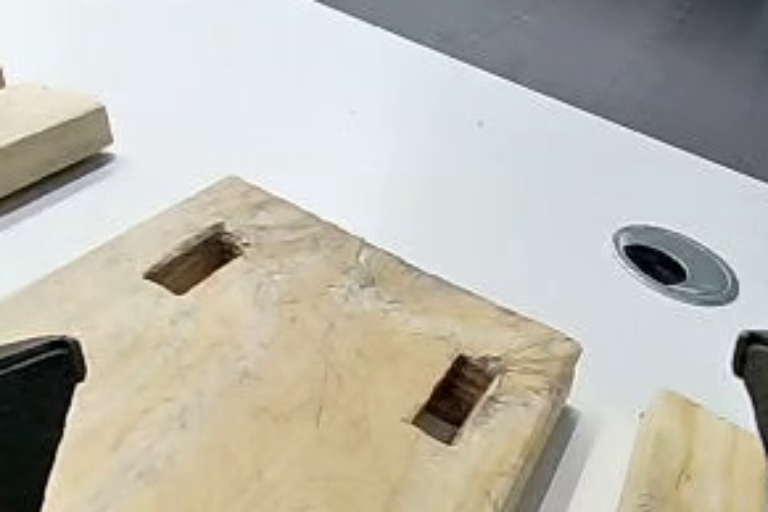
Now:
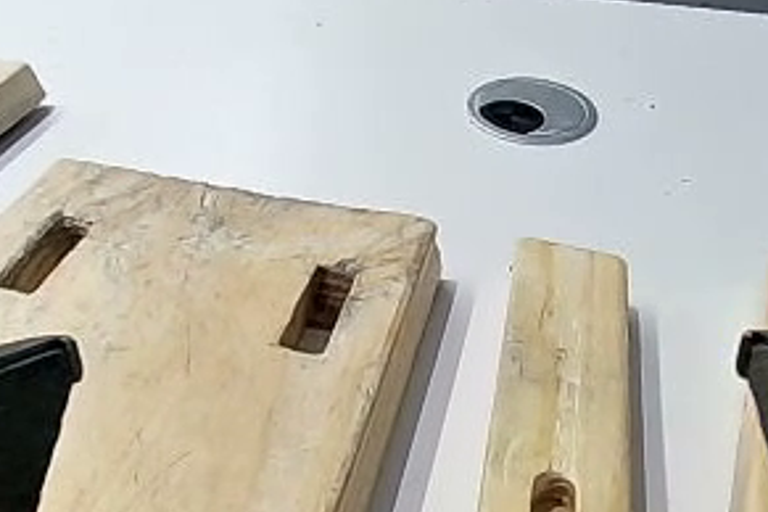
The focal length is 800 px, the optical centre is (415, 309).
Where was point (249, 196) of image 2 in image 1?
[402, 265]
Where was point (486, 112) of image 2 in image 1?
[630, 252]
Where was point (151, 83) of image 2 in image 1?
[315, 129]
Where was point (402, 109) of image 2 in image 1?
[548, 225]
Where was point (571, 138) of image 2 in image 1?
[711, 303]
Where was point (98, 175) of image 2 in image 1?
[264, 201]
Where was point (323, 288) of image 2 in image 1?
[457, 378]
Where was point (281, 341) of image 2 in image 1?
[414, 420]
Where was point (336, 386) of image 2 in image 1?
[464, 485]
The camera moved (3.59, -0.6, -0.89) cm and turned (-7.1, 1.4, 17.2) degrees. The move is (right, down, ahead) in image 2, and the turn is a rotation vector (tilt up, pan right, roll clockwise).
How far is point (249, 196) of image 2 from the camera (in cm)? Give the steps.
Same point in image 1: (402, 265)
Lens distortion: small
Corrected for the turn = (402, 265) rotated by (7.1, -1.4, -17.2) degrees = (355, 175)
Parallax in x = 355 - 249 = 106 px
Pixels from centre = 355 - 415 = -60 px
Depth = (focal length × move right - pixels from centre × move ahead) / parallax = (800 × 3.59 - (-60) × (-0.89)) / 106 = (2872 - 53.4) / 106 = 2818.6 / 106 = 26.6 cm
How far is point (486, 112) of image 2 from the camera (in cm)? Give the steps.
Same point in image 1: (630, 252)
Lens distortion: small
Corrected for the turn = (630, 252) rotated by (7.1, -1.4, -17.2) degrees = (572, 93)
Parallax in x = 572 - 486 = 86 px
Pixels from centre = 572 - 415 = 157 px
Depth = (focal length × move right - pixels from centre × move ahead) / parallax = (800 × 3.59 - 157 × (-0.89)) / 86 = (2872 - (-139.73)) / 86 = 3011.73 / 86 = 35.0 cm
